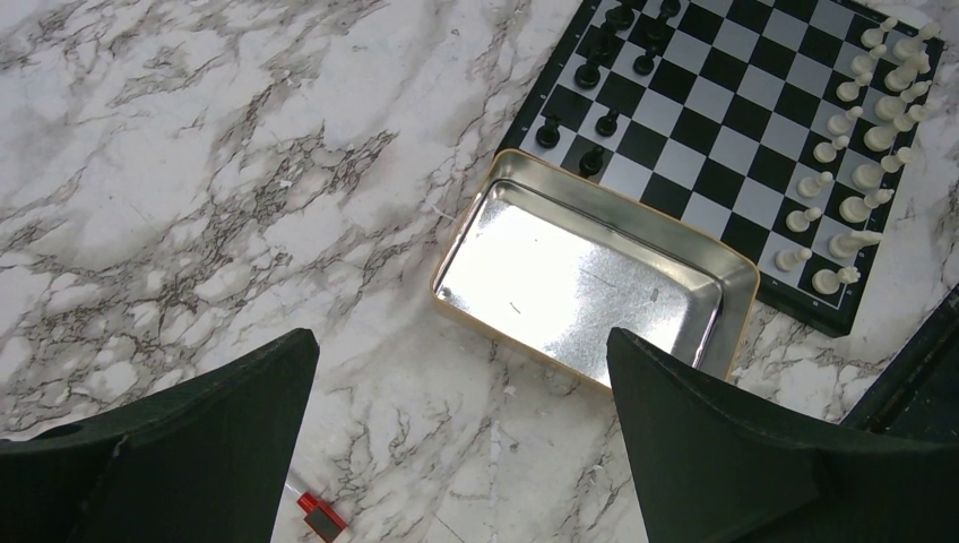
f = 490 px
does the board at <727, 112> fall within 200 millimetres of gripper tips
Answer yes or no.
No
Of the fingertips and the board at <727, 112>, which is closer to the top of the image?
The board at <727, 112> is closer to the top edge than the fingertips.
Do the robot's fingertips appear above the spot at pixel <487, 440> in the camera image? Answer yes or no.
Yes.
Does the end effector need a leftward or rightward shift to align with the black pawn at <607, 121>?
Pretty sure it's right.
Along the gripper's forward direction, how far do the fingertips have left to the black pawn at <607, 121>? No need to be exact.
Approx. 9 inches.
